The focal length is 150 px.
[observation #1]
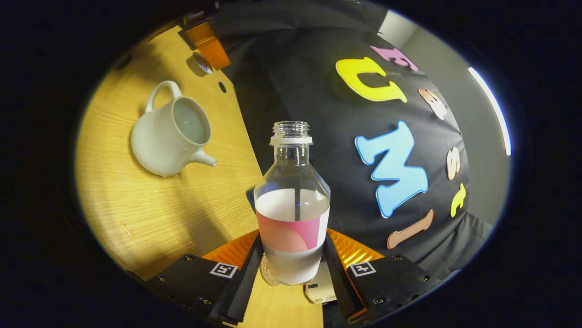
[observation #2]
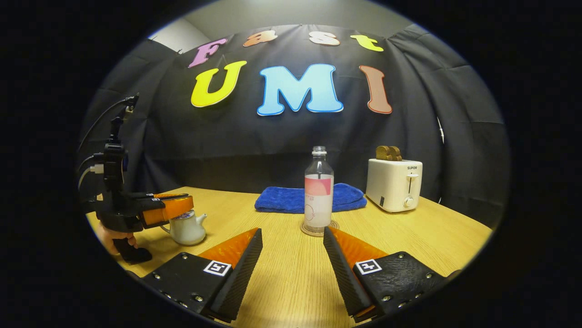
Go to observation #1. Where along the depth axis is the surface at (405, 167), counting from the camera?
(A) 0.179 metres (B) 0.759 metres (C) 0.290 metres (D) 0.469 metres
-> D
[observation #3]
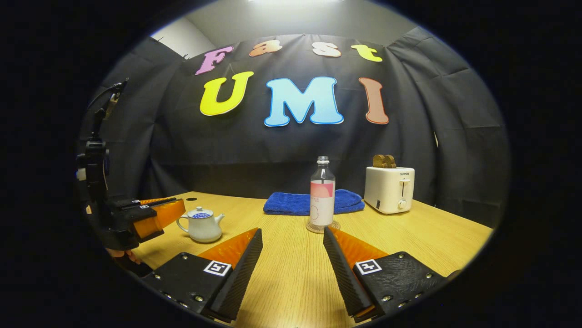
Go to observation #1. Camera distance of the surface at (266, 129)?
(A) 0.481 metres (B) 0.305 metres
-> A
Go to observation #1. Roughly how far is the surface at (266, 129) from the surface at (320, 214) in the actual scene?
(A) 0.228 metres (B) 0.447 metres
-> B
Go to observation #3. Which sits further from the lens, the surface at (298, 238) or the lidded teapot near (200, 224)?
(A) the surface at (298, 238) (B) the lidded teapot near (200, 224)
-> A
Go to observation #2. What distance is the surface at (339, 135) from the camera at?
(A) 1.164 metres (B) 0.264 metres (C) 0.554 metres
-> C
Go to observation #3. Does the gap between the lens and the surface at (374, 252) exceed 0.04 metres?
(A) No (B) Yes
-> B
